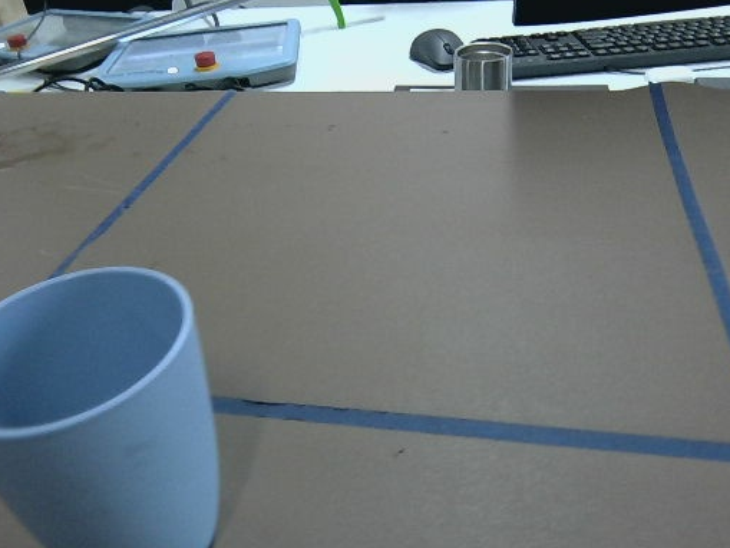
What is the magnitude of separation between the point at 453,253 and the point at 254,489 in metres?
0.196

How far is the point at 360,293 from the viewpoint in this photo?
1.287 ft

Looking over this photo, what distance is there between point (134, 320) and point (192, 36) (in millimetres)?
942

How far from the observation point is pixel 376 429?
1.013ft

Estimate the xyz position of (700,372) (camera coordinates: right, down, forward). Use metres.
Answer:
(0.163, 0.048, 0.320)

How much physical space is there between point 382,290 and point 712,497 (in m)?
0.198

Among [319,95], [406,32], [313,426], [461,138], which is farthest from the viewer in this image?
[406,32]

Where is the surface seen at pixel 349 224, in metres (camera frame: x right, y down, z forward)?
(-0.011, -0.034, 0.453)

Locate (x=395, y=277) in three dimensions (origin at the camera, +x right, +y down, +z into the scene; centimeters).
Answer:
(1.8, 0.2, 40.1)

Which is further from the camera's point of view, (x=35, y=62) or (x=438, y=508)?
(x=35, y=62)

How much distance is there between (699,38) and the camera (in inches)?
36.37

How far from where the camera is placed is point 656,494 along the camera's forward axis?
27.0 centimetres

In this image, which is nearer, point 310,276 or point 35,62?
point 310,276

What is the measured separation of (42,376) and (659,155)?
439mm

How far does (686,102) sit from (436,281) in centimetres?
32.4

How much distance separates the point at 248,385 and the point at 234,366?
1.7cm

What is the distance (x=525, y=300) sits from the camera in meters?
0.373

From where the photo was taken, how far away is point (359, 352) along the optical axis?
0.351 m

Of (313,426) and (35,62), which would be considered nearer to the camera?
(313,426)

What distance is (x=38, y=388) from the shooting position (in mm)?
239

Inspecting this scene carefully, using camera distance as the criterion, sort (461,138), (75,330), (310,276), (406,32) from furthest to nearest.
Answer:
(406,32), (461,138), (310,276), (75,330)

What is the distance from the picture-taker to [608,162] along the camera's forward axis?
49.2 cm

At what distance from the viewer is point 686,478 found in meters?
0.274
